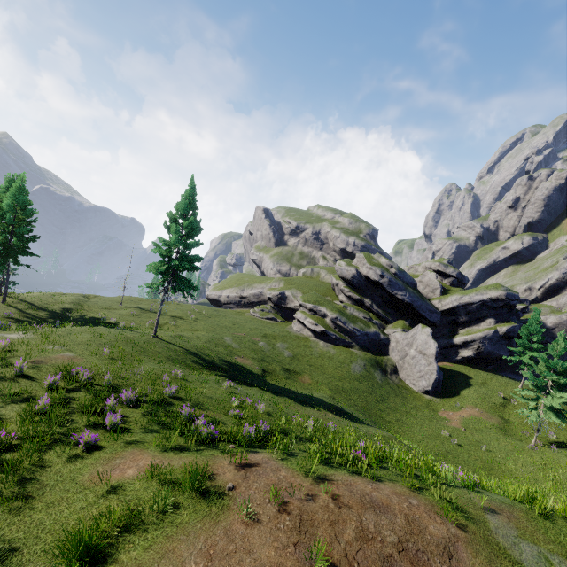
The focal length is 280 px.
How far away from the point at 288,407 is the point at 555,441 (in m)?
28.2

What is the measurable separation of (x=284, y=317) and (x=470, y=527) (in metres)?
45.5

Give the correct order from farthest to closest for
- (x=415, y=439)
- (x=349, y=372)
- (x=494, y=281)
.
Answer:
(x=494, y=281)
(x=349, y=372)
(x=415, y=439)

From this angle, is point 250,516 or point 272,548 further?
point 250,516

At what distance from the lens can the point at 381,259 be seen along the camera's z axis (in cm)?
4894

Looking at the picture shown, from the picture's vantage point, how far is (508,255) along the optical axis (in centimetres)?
7250

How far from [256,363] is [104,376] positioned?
1657cm

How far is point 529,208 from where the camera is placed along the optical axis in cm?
7675

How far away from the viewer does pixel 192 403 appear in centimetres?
1538

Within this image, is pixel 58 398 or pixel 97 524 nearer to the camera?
pixel 97 524

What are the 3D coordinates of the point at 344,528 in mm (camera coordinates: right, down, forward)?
(1630, 6578, 7613)

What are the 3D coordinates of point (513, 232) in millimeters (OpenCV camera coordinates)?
(64672, -14330, 79750)

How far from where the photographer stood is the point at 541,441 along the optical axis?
87.4ft

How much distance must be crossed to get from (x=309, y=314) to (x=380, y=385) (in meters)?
14.8

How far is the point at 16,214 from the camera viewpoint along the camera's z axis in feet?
93.6

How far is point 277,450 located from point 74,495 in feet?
22.8

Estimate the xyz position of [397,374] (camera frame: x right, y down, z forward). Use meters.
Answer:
(16.39, 13.07, 40.81)

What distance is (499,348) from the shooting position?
43219mm

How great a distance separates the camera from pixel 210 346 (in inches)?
1178

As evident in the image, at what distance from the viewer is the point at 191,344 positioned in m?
28.6

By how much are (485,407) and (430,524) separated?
3374 cm

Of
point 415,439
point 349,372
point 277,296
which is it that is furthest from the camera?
point 277,296

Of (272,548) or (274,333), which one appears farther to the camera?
(274,333)
